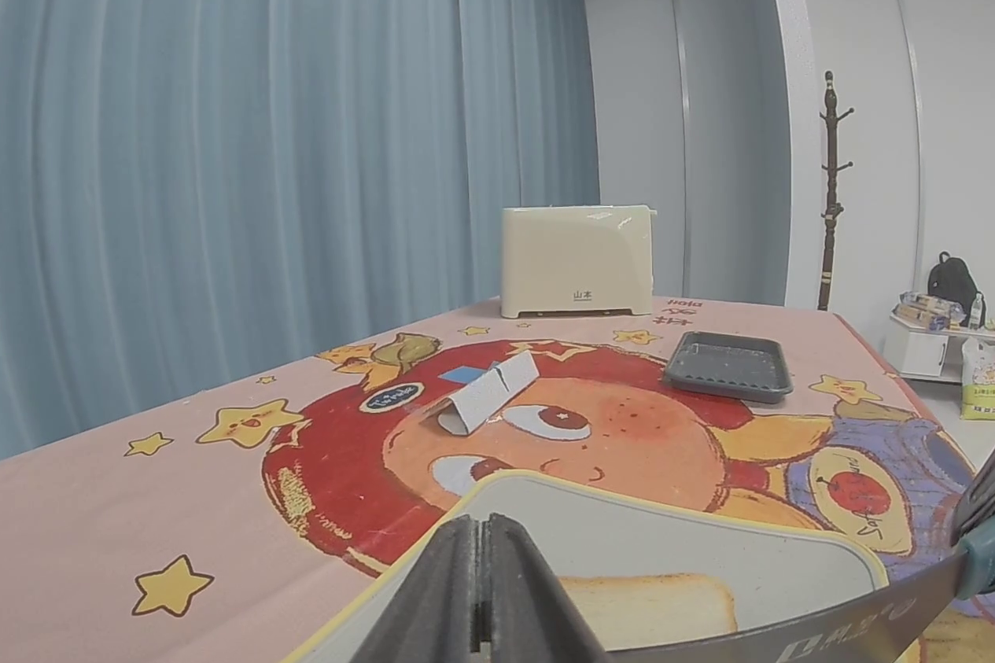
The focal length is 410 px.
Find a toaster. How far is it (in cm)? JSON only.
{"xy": [565, 257], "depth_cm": 56.5}
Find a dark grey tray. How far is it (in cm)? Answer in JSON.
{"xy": [738, 366], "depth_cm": 32.2}
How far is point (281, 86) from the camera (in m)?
0.84
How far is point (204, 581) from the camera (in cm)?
13.9
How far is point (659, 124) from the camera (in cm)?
238.2
